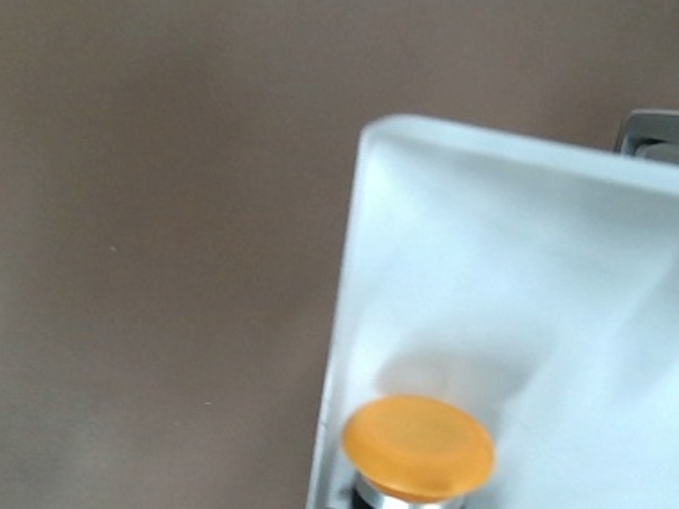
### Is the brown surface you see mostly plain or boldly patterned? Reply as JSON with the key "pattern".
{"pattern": "mostly plain"}

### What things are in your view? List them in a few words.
White tray, orange-topped object, grey object, brown surface

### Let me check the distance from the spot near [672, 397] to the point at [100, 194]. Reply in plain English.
Measured point to point, the spot near [672, 397] and the point at [100, 194] are 322 millimeters apart.

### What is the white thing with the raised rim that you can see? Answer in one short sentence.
It looks like a shallow tray or bin.

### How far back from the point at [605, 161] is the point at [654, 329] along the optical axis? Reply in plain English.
The extra depth of the point at [654, 329] over the point at [605, 161] is 31 millimeters.

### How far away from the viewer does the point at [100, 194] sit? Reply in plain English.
In this image, the depth of the point at [100, 194] is roughly 404 millimeters.

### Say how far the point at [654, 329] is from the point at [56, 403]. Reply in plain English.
Measured in 3D, the distance from the point at [654, 329] to the point at [56, 403] is 374 millimeters.

